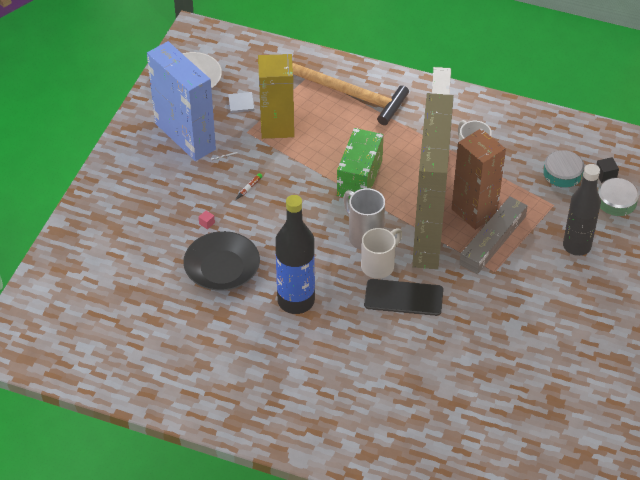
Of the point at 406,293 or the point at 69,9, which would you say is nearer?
the point at 406,293

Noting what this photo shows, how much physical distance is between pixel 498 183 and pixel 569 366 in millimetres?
416

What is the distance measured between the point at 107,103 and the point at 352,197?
1.760 meters

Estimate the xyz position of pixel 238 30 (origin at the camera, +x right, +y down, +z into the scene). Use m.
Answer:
(-0.192, -0.494, 3.641)

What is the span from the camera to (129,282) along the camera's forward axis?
3.154 m

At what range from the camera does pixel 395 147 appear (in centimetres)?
339.6

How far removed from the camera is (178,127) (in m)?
3.349

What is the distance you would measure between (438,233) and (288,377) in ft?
1.370

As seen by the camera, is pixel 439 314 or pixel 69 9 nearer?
pixel 439 314

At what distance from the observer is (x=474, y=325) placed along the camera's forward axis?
121.39 inches

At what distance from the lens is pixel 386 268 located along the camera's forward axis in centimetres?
314.2

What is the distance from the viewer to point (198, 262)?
317.9 centimetres

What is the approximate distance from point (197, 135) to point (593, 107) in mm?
1788

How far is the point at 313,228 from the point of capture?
324.7 cm

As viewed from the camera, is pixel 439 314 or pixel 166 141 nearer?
pixel 439 314

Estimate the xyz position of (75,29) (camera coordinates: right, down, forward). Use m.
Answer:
(-0.783, -0.674, 4.945)

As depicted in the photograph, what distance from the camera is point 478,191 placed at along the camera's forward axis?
3.153 metres
